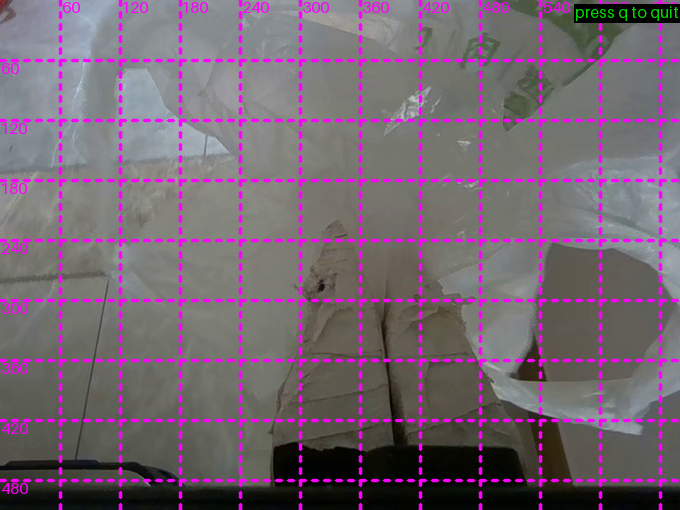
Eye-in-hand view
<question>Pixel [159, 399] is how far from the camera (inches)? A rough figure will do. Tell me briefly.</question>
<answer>Somewhere near 28 in.</answer>
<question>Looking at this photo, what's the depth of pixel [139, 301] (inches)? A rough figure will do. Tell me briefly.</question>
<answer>Roughly 31 in.</answer>
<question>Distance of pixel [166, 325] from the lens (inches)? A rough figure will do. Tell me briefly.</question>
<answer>Around 30 in.</answer>
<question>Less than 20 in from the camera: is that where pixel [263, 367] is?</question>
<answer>No.</answer>
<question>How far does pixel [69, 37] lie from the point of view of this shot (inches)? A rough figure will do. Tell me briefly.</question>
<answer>Approximately 43 in.</answer>
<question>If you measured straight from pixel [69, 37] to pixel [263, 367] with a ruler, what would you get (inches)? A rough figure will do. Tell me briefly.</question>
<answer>Approximately 38 in.</answer>
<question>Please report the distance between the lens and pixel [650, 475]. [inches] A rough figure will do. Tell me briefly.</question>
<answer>16 in, roughly.</answer>
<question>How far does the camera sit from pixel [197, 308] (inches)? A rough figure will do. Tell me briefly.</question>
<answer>29 in.</answer>
